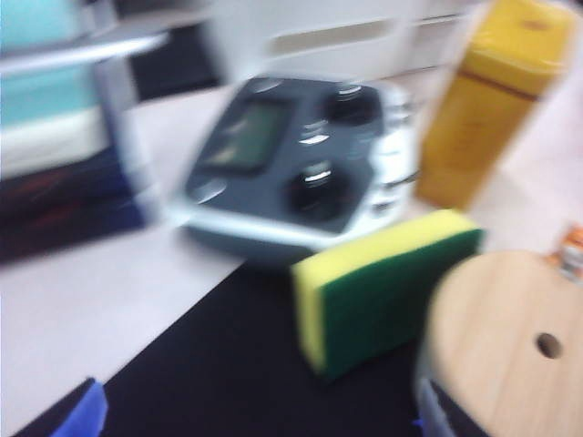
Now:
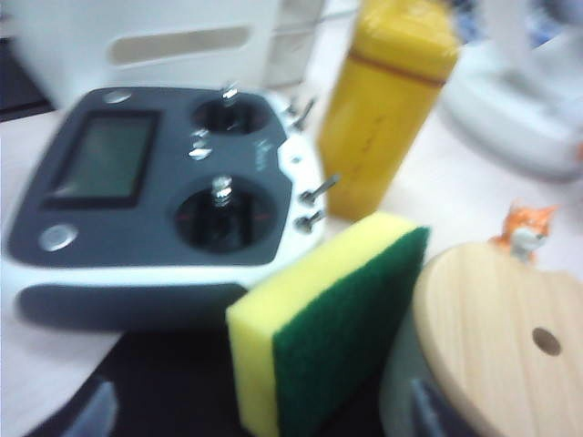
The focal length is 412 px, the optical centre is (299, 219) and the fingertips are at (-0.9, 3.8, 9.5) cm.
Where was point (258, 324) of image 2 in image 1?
[312, 279]
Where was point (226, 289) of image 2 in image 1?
[302, 249]
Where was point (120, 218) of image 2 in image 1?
[248, 184]
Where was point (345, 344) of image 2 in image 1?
[385, 309]
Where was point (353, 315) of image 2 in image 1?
[394, 288]
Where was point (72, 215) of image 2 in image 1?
[219, 177]
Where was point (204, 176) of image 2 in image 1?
[313, 158]
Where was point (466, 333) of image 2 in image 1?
[470, 322]
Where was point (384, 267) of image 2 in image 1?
[433, 255]
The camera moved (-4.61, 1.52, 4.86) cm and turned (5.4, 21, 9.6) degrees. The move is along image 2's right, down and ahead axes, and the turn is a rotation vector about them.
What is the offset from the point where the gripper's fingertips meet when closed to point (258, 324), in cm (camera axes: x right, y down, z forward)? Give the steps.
Match in image 1: (312, 279)
Lens distortion: small
Corrected for the turn = (312, 279) rotated by (-5.4, -21, -9.6) degrees = (169, 334)
Parallax in x = 169 - 258 = -89 px
Pixels from centre = 169 - 299 = -130 px
Depth = (focal length · move right - pixels from centre · move ahead) / parallax = (412 · (-4.61) - (-130) · 4.86) / (-89) = (-1899.32 - (-631.8)) / (-89) = -1267.52 / (-89) = 14.2 cm
Right of the camera = (x - centre x) · depth / focal length = (258 - 299) · 14.2 / 412 = -1.4 cm
Down from the camera = (y - centre y) · depth / focal length = (324 - 219) · 14.2 / 412 = 3.6 cm
From the fingertips = (right, down, depth) - fingertips = (-1.4, 3.6, 14.2) - (-0.9, 3.8, 9.5) = (-0.5, -0.2, 4.7) cm
Between the fingers? no
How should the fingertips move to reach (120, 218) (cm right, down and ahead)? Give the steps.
Match in image 1: (248, 184)
Lens distortion: small
Corrected for the turn = (248, 184) rotated by (-5.4, -21, -9.6) degrees = (78, 245)
Parallax in x = 78 - 120 = -42 px
Pixels from centre = 78 - 299 = -221 px
Depth = (focal length · move right - pixels from centre · move ahead) / parallax = (412 · (-4.61) - (-221) · 4.86) / (-42) = (-1899.32 - (-1074.06)) / (-42) = -825.26 / (-42) = 19.6 cm
Right of the camera = (x - centre x) · depth / focal length = (120 - 299) · 19.6 / 412 = -8.5 cm
Down from the camera = (y - centre y) · depth / focal length = (218 - 219) · 19.6 / 412 = 0.0 cm
From the fingertips = (right, down, depth) - fingertips = (-8.5, 0.0, 19.6) - (-0.9, 3.8, 9.5) = (-7.6, -3.8, 10.1) cm
Between the fingers? no
